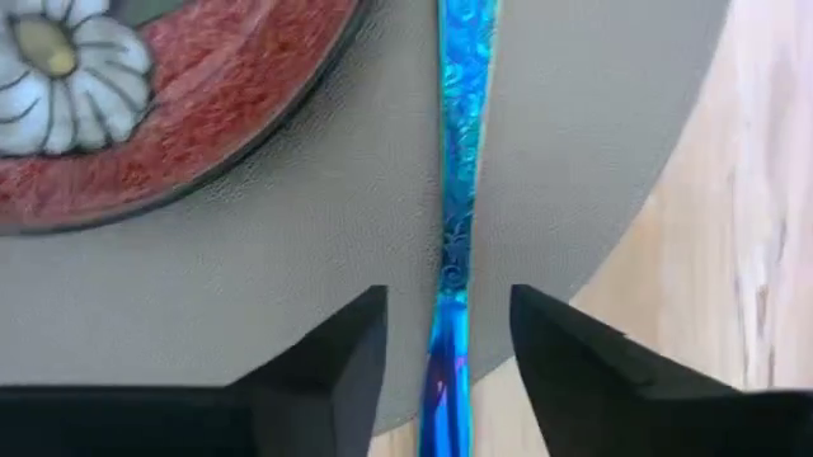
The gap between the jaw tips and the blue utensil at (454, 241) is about 3.0 cm.
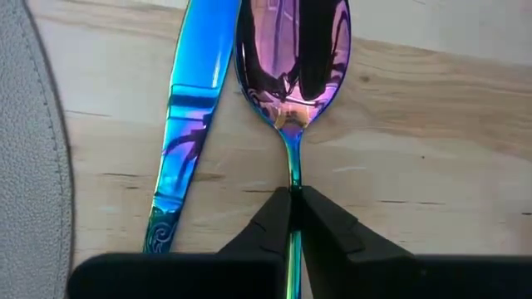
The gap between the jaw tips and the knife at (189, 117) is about 5.1 cm.
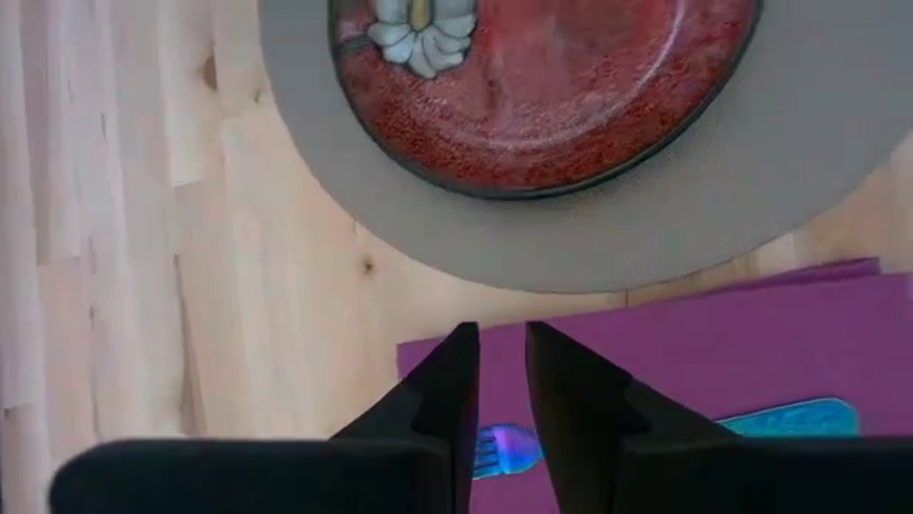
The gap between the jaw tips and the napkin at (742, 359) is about 16.1 cm.
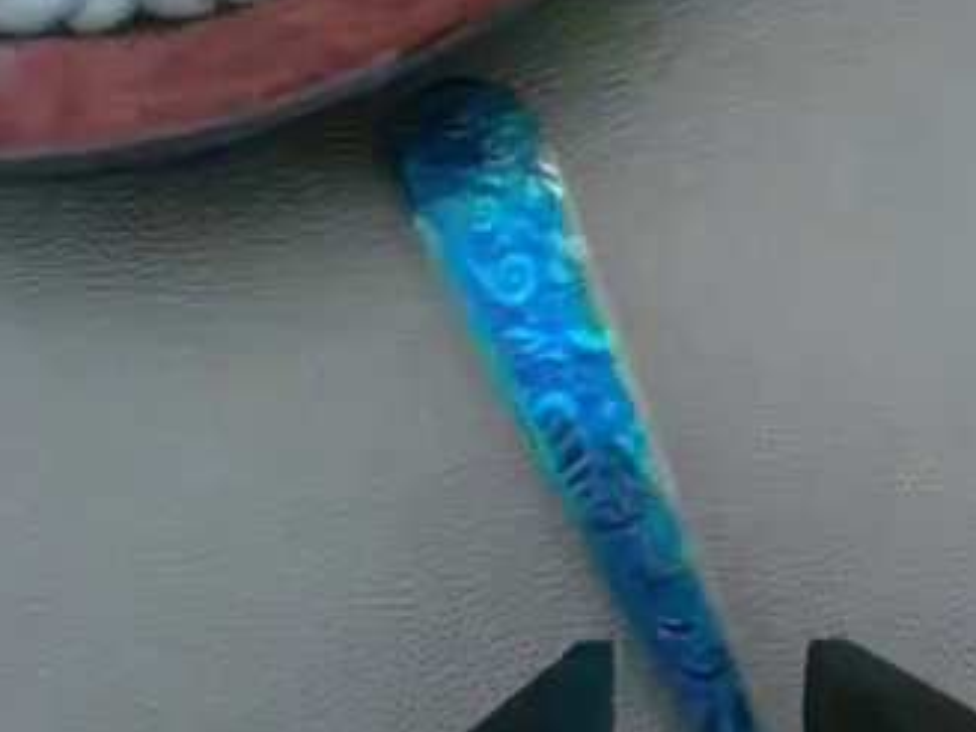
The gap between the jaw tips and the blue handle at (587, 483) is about 2.9 cm.
